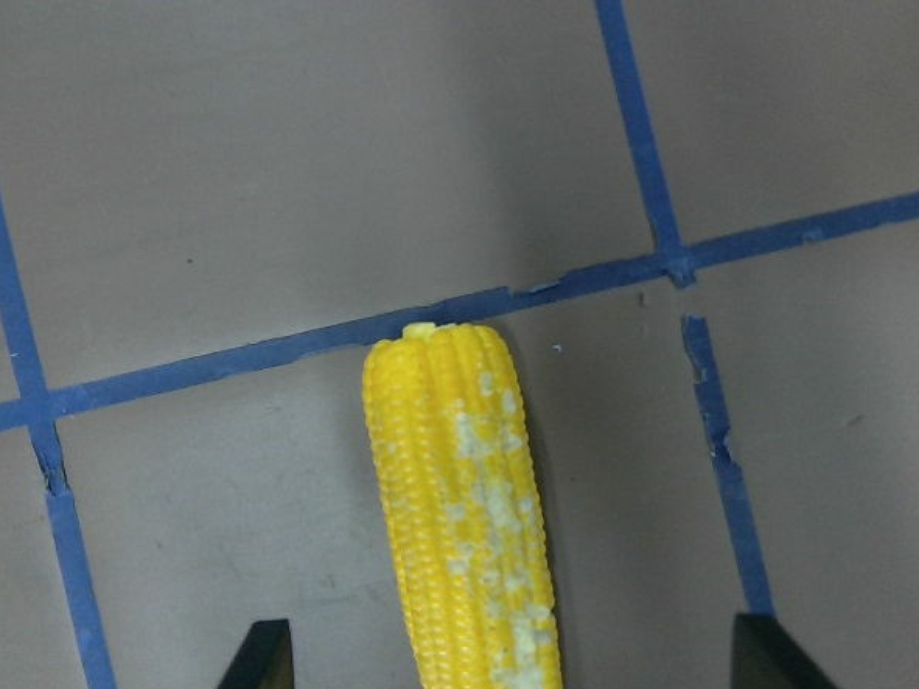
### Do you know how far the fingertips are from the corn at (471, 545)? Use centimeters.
6.0

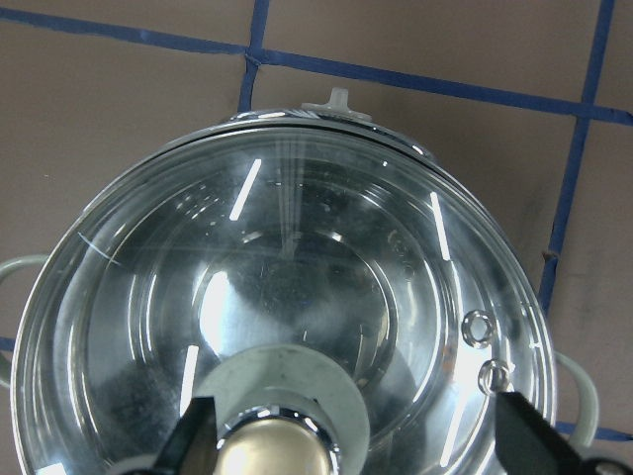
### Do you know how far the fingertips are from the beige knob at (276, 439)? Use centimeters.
2.9

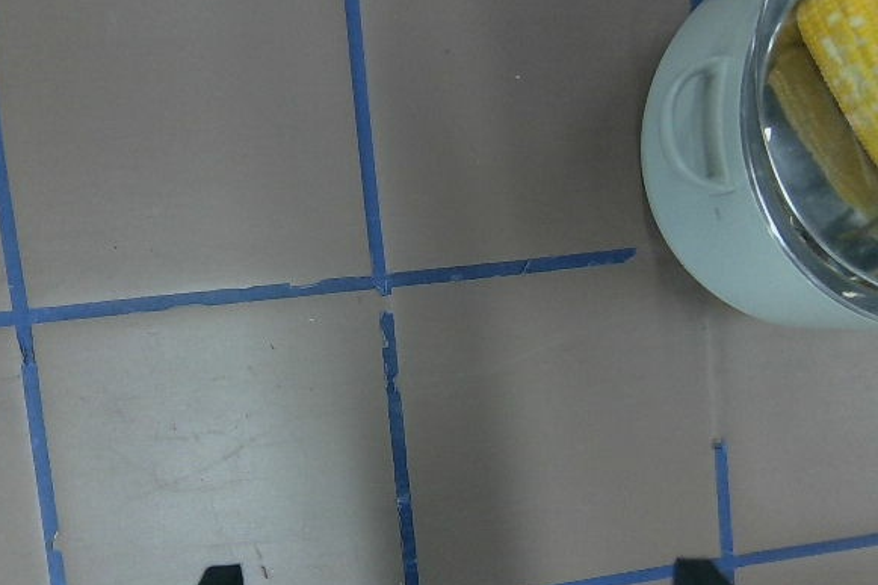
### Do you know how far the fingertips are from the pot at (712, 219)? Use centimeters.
32.8

